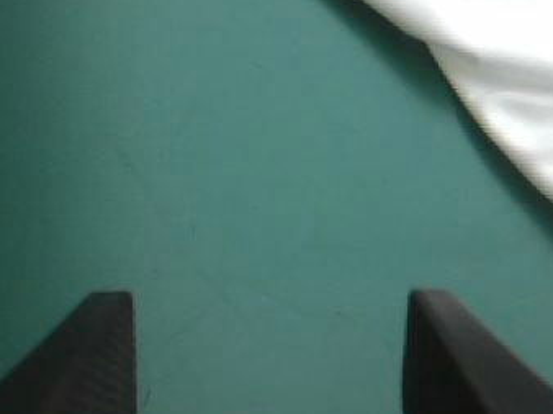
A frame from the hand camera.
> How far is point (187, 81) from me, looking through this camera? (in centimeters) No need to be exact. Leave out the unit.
32
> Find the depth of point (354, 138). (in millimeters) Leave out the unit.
322
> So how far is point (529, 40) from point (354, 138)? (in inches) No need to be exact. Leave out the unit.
3
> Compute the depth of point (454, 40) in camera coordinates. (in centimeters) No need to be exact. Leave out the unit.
33
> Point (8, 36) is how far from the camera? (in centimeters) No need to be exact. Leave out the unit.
31
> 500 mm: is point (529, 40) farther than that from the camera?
Nope.
